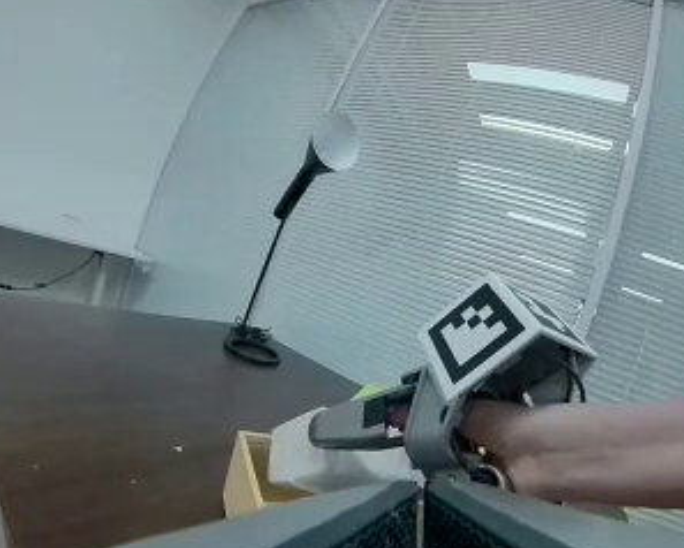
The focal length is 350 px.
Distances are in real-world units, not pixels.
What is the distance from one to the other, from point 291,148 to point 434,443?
1.438 metres

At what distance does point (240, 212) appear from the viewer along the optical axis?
59.72 inches

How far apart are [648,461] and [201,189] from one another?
73.93 inches

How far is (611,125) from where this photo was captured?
0.800 meters

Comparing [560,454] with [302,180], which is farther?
[302,180]

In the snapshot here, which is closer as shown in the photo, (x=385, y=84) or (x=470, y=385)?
(x=470, y=385)

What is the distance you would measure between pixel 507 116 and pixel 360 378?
962mm

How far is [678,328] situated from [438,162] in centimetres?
85.8

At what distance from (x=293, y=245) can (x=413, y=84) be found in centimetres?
73.9

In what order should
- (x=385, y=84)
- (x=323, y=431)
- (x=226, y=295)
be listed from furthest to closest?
(x=226, y=295) → (x=385, y=84) → (x=323, y=431)

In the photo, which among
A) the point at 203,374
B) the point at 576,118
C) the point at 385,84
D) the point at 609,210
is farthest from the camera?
the point at 385,84

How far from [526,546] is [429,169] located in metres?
1.133

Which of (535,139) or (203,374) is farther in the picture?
(535,139)

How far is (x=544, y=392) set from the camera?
19.3cm

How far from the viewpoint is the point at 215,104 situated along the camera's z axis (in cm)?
184.2

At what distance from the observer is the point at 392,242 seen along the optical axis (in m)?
1.101

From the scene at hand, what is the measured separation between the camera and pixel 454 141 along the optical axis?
3.480 ft

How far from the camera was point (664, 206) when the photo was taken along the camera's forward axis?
68.2 cm

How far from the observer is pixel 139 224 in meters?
1.949

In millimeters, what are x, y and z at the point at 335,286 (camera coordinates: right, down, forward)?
(-24, 42, 1181)

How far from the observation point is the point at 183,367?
64.1 cm

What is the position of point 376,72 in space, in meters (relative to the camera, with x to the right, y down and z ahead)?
(0.109, -0.803, 1.303)

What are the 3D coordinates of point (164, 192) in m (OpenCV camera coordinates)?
(-0.987, -0.458, 1.903)
